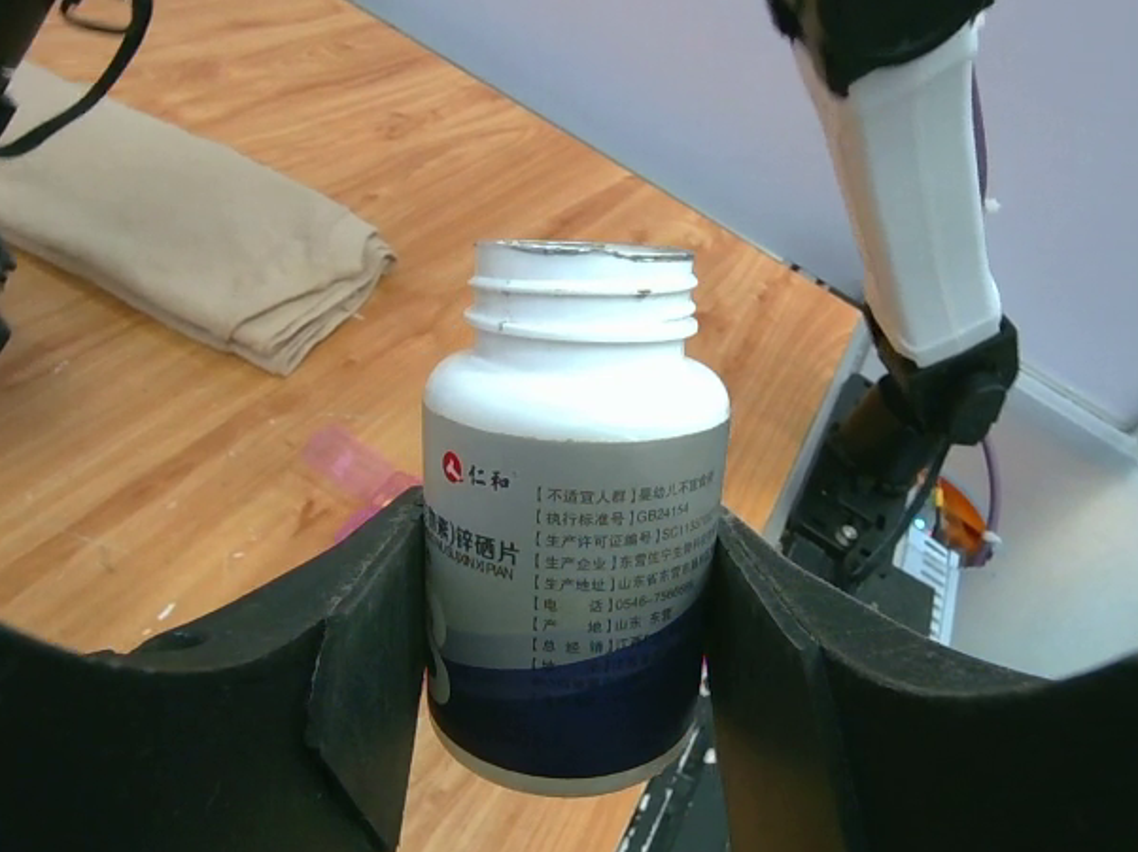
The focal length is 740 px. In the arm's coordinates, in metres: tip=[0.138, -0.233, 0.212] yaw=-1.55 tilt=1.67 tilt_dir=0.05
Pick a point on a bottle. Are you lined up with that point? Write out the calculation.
Bottle: at (575, 433)
Spot straight below the gripper: (569, 514)
Offset right in the image ≈ -0.013 m
Offset up in the image ≈ -0.024 m, after correcting for the viewing angle (in raw pixels, the point is above the landing spot)
Image right, in the arm's axes = (cos(yaw), sin(yaw)) = (cos(-1.55), sin(-1.55)) = (0.021, -1.000)
Image up, in the arm's axes = (-sin(yaw), cos(yaw)) = (1.000, 0.021)
Move = offset right × image right + offset up × image up = -0.013 × (0.021, -1.000) + (-0.024) × (1.000, 0.021) = (-0.024, 0.012) m
Goal = tip + move = (0.138, -0.233) + (-0.024, 0.012) = (0.114, -0.221) m
Distance to move = √((-0.024)² + 0.012²) = 0.027 m
Lined up (within 0.02 m)? 0.027 ≥ 0.02, so no
